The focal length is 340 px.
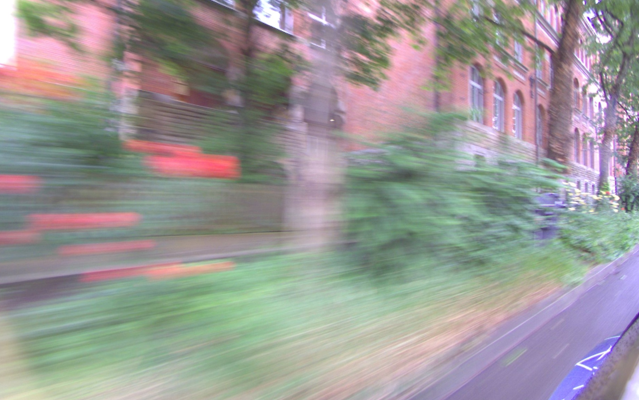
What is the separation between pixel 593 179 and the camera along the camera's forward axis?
1243 inches

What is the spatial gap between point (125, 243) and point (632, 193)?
21.9m

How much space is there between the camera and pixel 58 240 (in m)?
5.03

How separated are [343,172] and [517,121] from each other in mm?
20763

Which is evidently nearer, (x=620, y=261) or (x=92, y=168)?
(x=92, y=168)

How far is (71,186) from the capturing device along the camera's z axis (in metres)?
5.30

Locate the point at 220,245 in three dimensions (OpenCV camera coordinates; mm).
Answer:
(-1936, 860, 6703)

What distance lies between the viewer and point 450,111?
159 inches

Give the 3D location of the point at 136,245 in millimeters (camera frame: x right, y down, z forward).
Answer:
(-3081, 728, 5708)

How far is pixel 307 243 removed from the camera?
26.9ft

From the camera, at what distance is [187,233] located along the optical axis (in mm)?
6280

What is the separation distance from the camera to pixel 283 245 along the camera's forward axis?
7592mm

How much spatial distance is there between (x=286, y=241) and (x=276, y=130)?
1000 centimetres

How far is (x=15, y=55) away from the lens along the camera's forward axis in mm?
1561

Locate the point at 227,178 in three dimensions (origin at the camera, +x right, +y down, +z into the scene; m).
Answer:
(-2.09, -0.47, 7.68)

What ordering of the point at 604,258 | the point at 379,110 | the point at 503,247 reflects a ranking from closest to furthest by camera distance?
the point at 379,110 < the point at 503,247 < the point at 604,258

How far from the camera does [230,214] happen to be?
7.19m

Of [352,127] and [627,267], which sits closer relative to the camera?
[352,127]

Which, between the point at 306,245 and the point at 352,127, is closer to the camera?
the point at 352,127

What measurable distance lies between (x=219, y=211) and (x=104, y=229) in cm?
200

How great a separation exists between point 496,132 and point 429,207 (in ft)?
52.2

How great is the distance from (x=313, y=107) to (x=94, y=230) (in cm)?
439

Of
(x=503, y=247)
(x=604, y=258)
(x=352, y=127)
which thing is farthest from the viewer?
(x=604, y=258)
